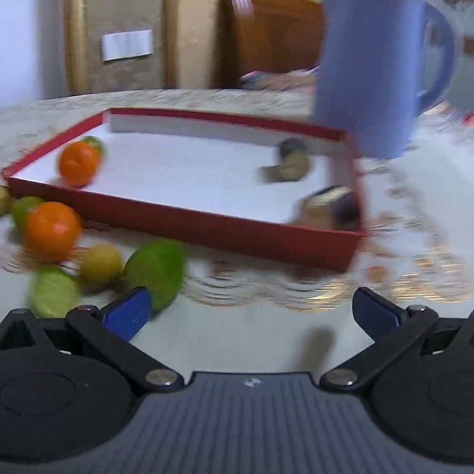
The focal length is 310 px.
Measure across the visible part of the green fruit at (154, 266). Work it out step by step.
Physical size: about 3.2 cm
Opposite edges: (137, 250), (180, 289)
Apparent size = sqrt((180 - 137)^2 + (289 - 250)^2) = 58 px
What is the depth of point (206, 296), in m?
0.178
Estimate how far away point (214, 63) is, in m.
1.157
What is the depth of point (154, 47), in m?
0.919
